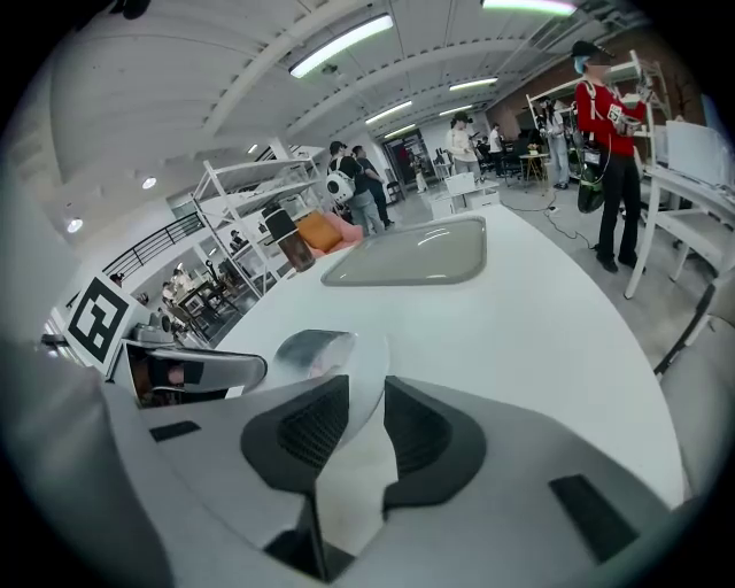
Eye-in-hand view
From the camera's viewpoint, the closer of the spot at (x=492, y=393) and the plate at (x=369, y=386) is the spot at (x=492, y=393).
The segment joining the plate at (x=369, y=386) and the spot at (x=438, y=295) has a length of 143 mm.
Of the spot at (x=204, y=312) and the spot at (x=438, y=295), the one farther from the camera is the spot at (x=204, y=312).
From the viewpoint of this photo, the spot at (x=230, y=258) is 1799 mm away.
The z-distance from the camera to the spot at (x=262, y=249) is 1748 mm.
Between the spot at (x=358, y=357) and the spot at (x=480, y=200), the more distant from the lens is the spot at (x=480, y=200).
